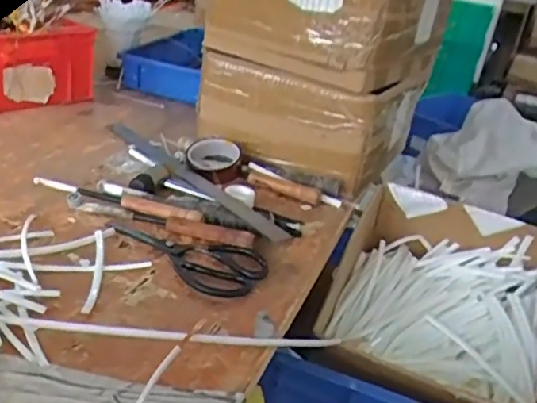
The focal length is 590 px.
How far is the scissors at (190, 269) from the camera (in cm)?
78.0
